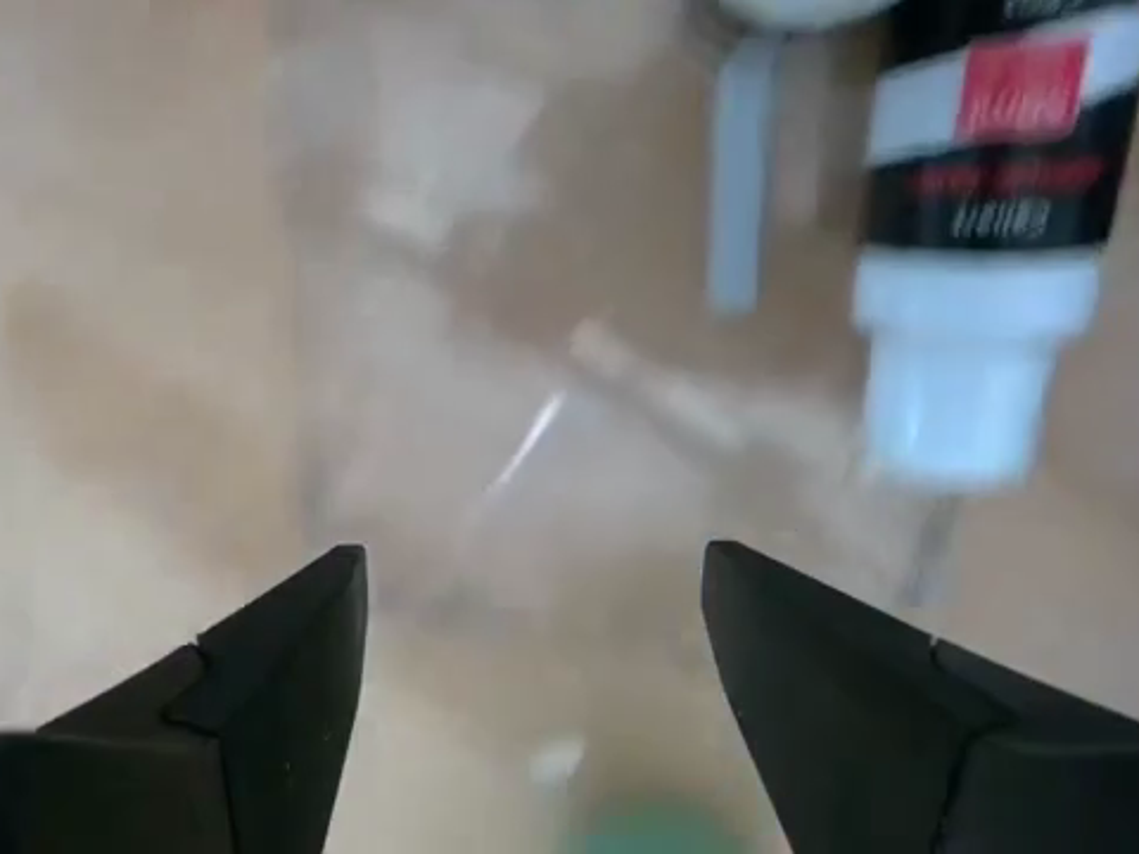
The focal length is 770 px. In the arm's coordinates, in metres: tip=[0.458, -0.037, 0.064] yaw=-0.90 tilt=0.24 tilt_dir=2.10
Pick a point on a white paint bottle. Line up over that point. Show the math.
White paint bottle: at (1014, 74)
Going straight down, the gripper lands at: (574, 436)
Gap right in the image ≈ 0.053 m
Gap up in the image ≈ 0.064 m
Image right, in the arm's axes = (cos(yaw), sin(yaw)) = (cos(-0.90), sin(-0.90)) = (0.622, -0.783)
Image up, in the arm's axes = (-sin(yaw), cos(yaw)) = (0.783, 0.622)
Move = gap right × image right + gap up × image up = 0.053 × (0.622, -0.783) + 0.064 × (0.783, 0.622) = (0.083, -0.002) m
Target = tip + move = (0.458, -0.037) + (0.083, -0.002) = (0.541, -0.039) m
Length of the move = √(0.083² + (-0.002)²) = 0.083 m
Already lined up (within 0.02 m)? 0.083 ≥ 0.02, so no
